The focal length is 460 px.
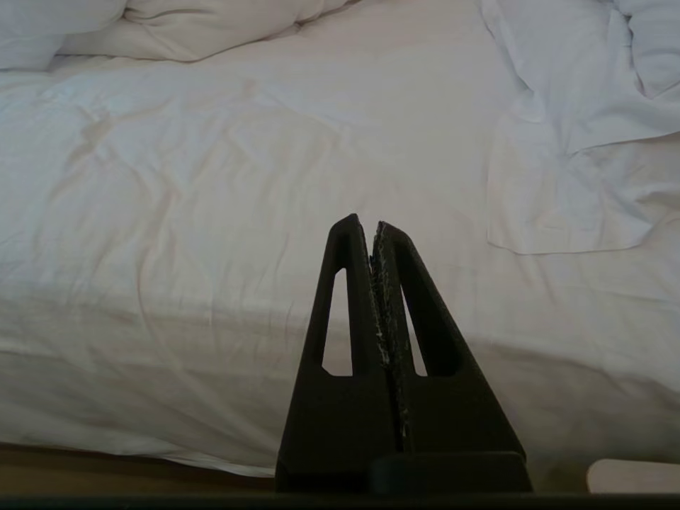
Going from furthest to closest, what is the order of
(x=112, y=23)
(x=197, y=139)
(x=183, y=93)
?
(x=112, y=23) > (x=183, y=93) > (x=197, y=139)

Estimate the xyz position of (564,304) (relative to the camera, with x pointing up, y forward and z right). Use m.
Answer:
(-0.037, 0.339, 0.166)

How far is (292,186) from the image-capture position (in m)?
0.428

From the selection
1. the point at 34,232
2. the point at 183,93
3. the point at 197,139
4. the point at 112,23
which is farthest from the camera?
the point at 112,23

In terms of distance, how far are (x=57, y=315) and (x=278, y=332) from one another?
0.194 m

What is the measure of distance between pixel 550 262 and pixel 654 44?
0.197 metres

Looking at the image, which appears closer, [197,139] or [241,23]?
[197,139]

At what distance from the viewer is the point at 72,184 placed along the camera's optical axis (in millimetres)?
443

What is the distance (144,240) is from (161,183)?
7.6 centimetres

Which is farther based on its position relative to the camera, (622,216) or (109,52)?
(109,52)

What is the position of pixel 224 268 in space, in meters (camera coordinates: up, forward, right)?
(-0.011, 0.374, -0.095)

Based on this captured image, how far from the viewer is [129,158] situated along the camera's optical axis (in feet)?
1.570

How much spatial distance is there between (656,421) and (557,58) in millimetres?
362

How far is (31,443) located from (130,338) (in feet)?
0.787

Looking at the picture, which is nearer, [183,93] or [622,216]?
[622,216]

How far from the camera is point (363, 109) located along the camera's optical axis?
1.785 ft

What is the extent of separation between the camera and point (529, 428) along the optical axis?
1.195 feet

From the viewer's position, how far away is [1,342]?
40.6 cm

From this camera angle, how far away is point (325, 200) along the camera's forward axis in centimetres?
41.1

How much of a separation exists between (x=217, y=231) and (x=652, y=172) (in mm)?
357

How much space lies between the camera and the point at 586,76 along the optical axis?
1.396ft

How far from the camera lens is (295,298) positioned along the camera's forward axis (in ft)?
1.170

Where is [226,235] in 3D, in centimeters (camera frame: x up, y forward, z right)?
(1.6, 39.0, -9.8)
